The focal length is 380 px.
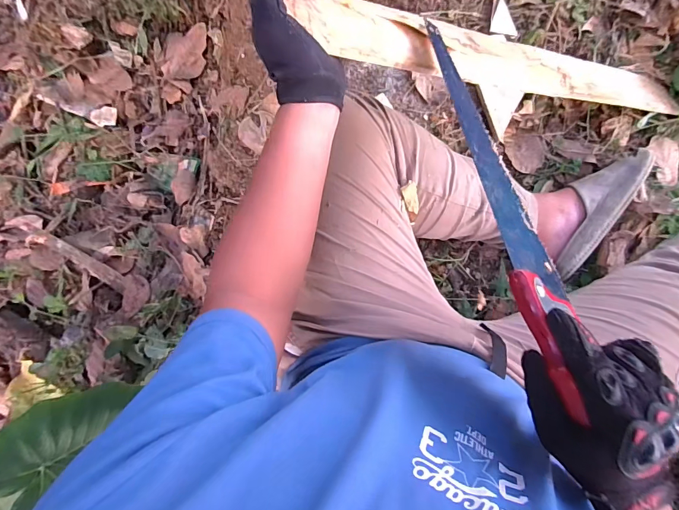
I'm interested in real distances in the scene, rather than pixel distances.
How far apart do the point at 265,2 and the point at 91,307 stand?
0.766 meters

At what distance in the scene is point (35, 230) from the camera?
87.9 centimetres

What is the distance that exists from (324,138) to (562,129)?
533 millimetres

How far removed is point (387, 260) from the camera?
1.708ft

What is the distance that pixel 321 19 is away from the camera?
0.404m

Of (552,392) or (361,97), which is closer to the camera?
(552,392)

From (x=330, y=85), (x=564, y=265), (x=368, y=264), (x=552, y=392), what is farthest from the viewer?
(x=564, y=265)

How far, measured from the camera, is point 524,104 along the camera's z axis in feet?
2.331

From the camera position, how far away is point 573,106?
71.2 cm

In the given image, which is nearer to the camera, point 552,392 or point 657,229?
point 552,392

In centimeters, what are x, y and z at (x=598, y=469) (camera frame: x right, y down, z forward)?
(19.6, 16.2, 27.3)

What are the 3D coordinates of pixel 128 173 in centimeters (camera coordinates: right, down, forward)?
(-47.6, -18.4, 91.4)

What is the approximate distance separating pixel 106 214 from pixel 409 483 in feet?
2.960

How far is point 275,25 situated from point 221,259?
0.232 meters

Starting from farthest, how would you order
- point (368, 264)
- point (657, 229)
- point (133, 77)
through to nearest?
1. point (133, 77)
2. point (657, 229)
3. point (368, 264)

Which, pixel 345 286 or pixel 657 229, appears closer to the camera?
pixel 345 286

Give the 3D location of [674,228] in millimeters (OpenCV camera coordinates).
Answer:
(654, -51, 698)

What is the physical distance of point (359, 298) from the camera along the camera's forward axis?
51.4cm

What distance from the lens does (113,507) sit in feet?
0.662

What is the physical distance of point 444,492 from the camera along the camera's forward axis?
26.9 centimetres

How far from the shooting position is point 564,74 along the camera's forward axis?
1.923ft

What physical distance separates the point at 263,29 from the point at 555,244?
1.766 feet

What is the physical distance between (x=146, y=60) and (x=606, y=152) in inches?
40.73
